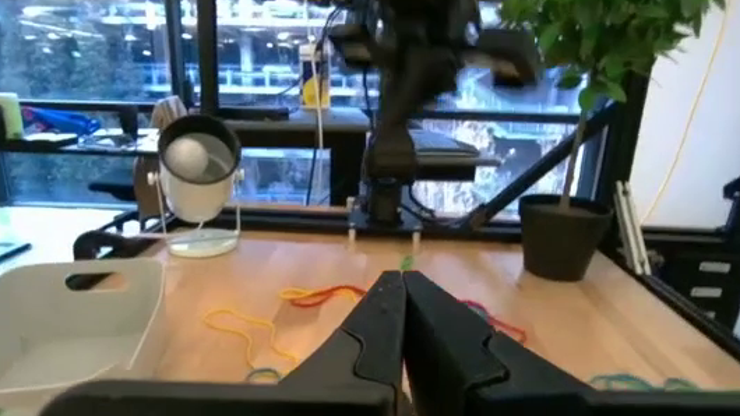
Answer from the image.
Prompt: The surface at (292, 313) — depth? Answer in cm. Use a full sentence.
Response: The depth of the surface at (292, 313) is 50.9 centimeters.

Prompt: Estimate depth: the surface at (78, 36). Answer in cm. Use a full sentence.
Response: Seen from the camera, the surface at (78, 36) lies at a depth of 296.9 centimeters.

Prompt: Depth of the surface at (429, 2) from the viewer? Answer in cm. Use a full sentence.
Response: From the viewpoint of this photo, the surface at (429, 2) is 35.3 centimeters away.

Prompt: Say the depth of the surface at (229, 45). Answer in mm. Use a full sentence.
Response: From the lens, the surface at (229, 45) is about 3329 millimeters away.

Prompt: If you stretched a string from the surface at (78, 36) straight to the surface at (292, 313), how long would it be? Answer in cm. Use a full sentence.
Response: A straight line from the surface at (78, 36) to the surface at (292, 313) would be 336.1 centimeters long.

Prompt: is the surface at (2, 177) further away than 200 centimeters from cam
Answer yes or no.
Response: Yes.

